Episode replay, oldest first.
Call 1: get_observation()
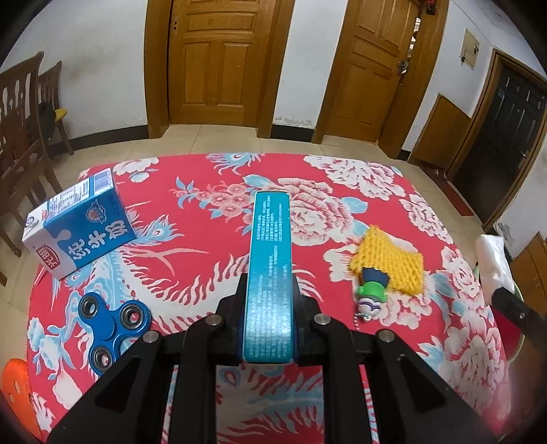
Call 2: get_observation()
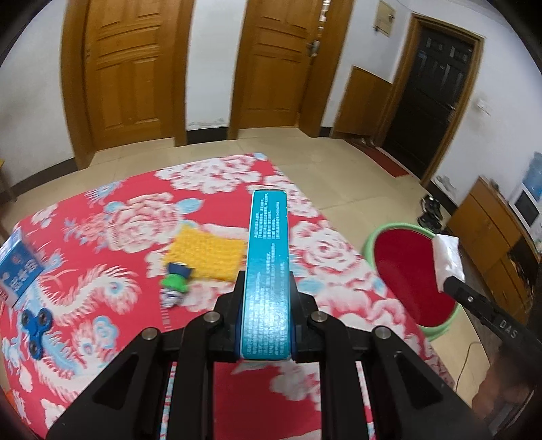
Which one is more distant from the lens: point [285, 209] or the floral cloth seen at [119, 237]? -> the floral cloth seen at [119, 237]
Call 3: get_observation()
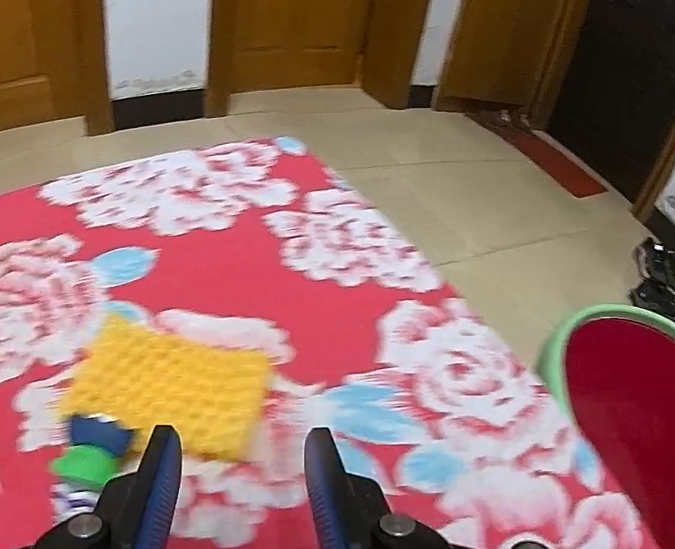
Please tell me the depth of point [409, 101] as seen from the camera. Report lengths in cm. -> 211.3 centimeters
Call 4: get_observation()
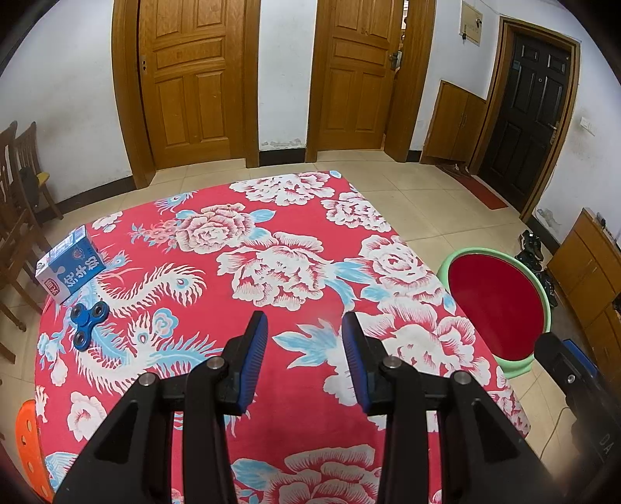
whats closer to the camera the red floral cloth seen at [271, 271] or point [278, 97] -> the red floral cloth seen at [271, 271]
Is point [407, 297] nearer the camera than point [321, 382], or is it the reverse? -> point [321, 382]
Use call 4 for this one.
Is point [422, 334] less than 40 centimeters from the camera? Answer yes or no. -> yes
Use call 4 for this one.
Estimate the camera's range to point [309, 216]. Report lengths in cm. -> 34.9 centimeters
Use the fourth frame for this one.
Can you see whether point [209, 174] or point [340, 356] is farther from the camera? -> point [209, 174]
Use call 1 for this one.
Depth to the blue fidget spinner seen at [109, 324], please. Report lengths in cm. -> 10.7 centimeters
